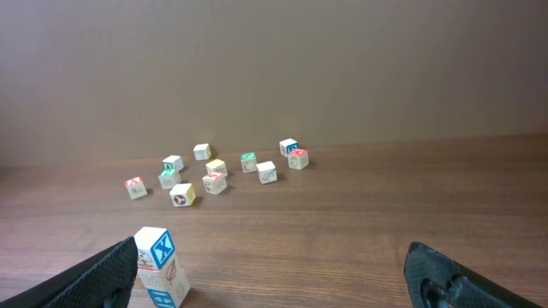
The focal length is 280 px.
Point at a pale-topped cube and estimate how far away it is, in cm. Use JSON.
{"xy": [181, 193], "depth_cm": 47.7}
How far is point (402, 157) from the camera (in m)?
0.535
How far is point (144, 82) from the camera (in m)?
0.633
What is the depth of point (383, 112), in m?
0.581
